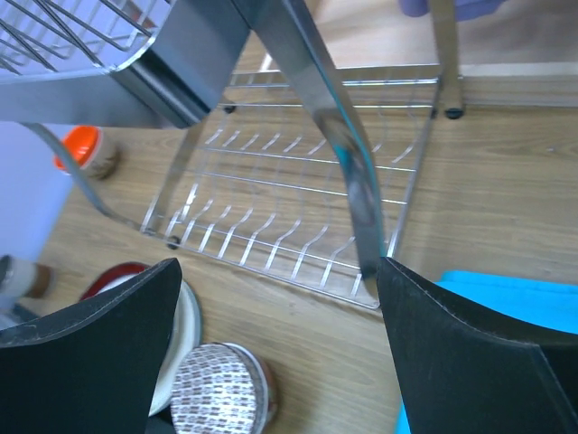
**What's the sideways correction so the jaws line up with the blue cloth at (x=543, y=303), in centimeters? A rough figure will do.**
right by 23 centimeters

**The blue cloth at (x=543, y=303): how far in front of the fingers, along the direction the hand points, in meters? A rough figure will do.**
0.06 meters

